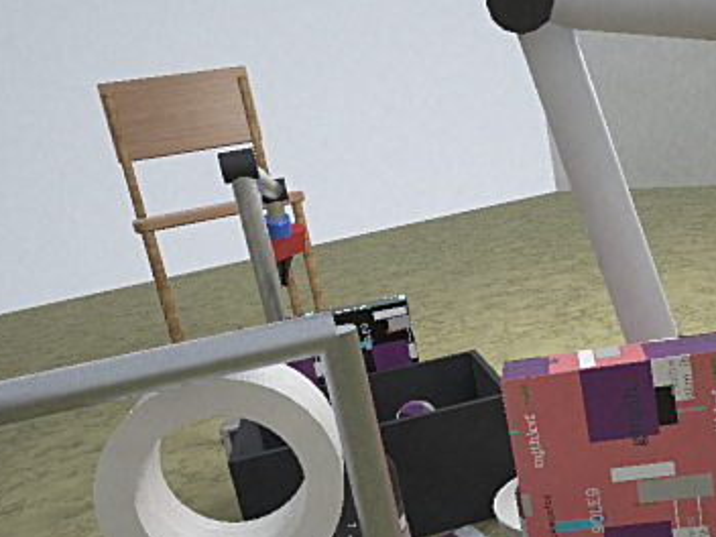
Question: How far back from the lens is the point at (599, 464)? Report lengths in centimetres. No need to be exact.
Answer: 63

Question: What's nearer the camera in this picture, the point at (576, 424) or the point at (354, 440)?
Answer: point at (354, 440)

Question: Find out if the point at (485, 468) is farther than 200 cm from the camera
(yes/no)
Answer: No

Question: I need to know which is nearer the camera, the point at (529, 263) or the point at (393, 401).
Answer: point at (393, 401)

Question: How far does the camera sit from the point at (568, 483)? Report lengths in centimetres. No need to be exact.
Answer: 64

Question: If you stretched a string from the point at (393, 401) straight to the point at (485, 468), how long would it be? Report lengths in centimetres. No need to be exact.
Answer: 27

